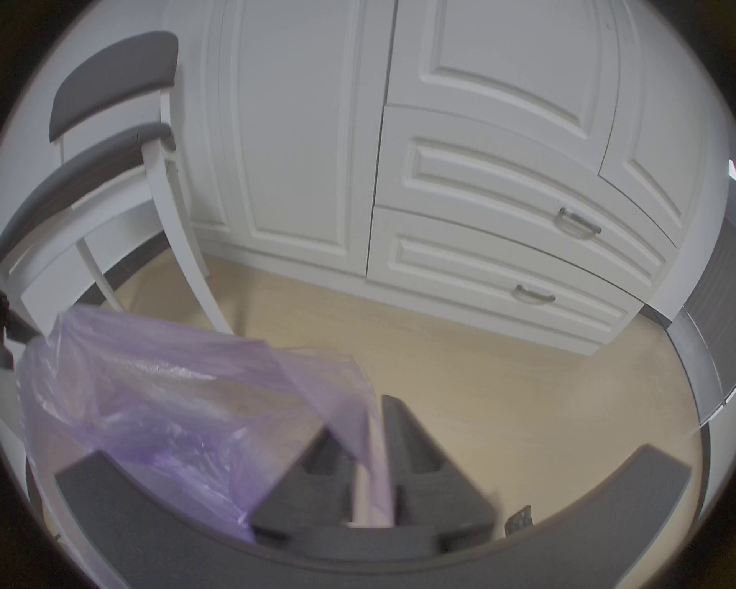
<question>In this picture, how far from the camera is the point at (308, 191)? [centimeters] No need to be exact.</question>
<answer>approx. 39 centimeters</answer>
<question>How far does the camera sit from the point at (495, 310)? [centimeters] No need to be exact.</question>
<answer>approx. 44 centimeters</answer>
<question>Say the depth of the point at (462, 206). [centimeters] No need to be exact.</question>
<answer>approx. 32 centimeters</answer>
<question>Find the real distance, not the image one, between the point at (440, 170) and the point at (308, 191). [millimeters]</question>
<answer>approx. 269 millimeters</answer>
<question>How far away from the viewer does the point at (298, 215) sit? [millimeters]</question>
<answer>approx. 433 millimeters</answer>
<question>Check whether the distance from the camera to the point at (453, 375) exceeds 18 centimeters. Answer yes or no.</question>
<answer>yes</answer>
